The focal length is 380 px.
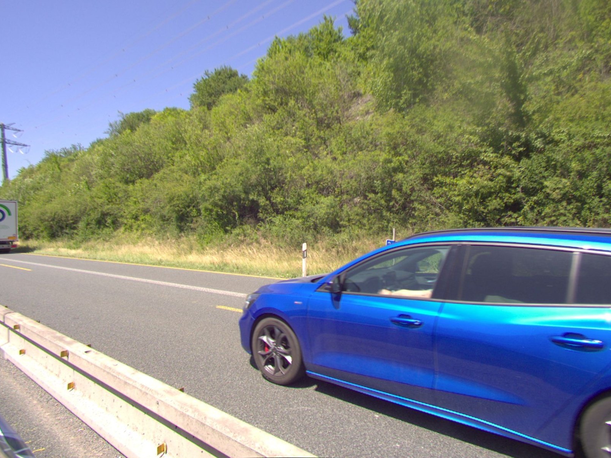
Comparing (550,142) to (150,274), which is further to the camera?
(150,274)

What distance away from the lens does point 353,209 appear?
14639 millimetres

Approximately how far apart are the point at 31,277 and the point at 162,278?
5.12 meters

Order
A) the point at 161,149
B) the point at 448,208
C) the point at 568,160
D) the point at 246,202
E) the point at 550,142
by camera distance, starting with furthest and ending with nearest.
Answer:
the point at 161,149 → the point at 246,202 → the point at 448,208 → the point at 550,142 → the point at 568,160

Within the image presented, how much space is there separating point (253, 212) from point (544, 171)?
1233cm

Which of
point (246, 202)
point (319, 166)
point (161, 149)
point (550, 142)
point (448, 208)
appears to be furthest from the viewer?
point (161, 149)

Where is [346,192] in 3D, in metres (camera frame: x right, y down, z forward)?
(1.77, -1.54, 16.73)

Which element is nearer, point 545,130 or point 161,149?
point 545,130

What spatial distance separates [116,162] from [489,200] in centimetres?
2794

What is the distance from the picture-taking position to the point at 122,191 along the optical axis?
27.1m

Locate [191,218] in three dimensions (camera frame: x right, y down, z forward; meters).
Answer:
(-6.40, -0.60, 21.21)

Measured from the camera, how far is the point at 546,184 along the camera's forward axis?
10.4 m

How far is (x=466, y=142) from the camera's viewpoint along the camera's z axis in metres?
14.0

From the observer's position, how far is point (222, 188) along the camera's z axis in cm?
1751

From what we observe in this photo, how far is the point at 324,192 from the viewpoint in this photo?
1781 cm

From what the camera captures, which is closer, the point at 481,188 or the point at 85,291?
the point at 85,291

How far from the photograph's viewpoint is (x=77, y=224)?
3184 cm

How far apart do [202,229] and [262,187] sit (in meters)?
4.10

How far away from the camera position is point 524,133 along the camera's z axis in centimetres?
1108

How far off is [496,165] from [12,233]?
31.4 m

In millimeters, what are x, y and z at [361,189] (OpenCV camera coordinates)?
(2093, -1444, 14288)

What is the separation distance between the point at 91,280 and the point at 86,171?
28.2 m

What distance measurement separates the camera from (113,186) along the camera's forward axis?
3007cm
